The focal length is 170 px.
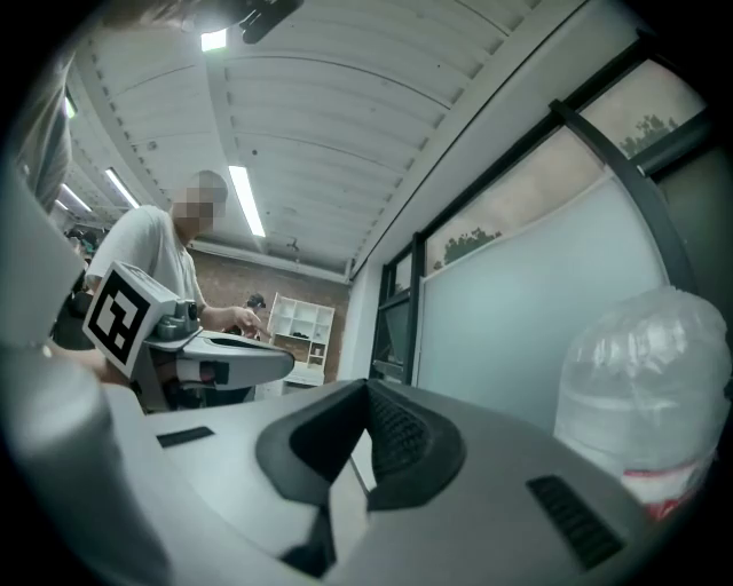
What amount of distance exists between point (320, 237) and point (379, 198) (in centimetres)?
127.4

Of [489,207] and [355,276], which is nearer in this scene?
[489,207]

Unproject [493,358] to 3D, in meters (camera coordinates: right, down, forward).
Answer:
(0.698, 0.363, 0.822)

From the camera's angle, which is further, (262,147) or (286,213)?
(286,213)

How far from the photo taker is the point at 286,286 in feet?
10.47

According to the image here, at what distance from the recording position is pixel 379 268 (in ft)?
8.96

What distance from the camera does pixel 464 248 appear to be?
49.58 inches

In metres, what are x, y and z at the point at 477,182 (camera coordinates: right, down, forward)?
(0.865, -0.907, 1.113)

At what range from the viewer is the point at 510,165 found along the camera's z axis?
0.84 meters

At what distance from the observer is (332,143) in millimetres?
1262

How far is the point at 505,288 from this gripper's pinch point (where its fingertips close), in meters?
1.08

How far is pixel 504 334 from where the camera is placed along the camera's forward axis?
2.602 feet

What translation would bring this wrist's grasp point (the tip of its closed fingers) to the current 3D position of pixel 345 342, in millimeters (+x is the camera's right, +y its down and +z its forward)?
(-415, 783, 2814)

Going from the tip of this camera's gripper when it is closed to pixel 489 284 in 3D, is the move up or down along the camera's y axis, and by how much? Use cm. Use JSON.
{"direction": "up", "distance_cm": 11.9}

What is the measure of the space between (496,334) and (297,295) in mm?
3192

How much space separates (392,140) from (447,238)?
102.0cm

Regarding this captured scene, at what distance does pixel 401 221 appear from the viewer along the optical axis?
1.83 m

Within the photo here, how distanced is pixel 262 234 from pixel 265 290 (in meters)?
1.31

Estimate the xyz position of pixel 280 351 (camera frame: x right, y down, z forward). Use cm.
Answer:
(-9.1, 5.8, 16.0)

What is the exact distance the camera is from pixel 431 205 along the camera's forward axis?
1516 mm

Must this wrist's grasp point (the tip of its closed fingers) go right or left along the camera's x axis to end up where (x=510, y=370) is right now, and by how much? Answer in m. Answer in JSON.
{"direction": "right", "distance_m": 0.734}

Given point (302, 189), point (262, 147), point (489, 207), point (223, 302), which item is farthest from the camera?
point (223, 302)

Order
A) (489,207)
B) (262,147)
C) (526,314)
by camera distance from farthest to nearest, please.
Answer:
(262,147) > (489,207) > (526,314)

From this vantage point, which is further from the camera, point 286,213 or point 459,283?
point 286,213

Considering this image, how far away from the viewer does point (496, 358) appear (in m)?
0.80

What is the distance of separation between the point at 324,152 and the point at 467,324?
192.8cm

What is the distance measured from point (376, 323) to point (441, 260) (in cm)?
133.0
